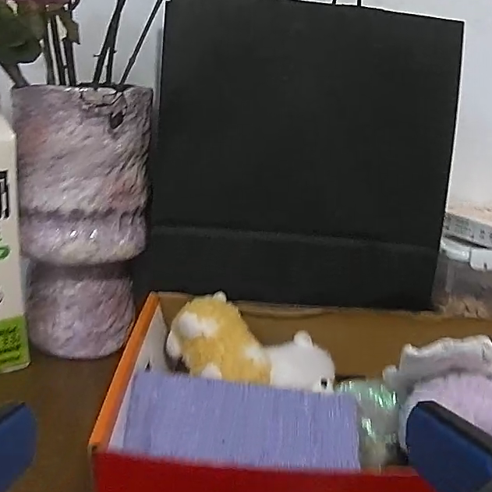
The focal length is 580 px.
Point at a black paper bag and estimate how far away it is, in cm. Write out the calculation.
Location: (304, 125)
Edge pixels: (283, 302), (316, 3)
Size in pixels = √((316 − 283)² + (302 − 3)²) = 301 px
Physical size ≈ 25.2 cm
Distance from the camera = focal length × physical size ÷ size in pixels = 580 × 25.2 ÷ 301 = 48.6 cm
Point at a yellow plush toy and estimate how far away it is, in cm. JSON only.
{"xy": [209, 336], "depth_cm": 41.9}
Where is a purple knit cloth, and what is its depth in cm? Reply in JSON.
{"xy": [183, 417], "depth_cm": 33.2}
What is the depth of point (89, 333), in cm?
49.8
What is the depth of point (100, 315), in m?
0.499
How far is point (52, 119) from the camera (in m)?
0.430
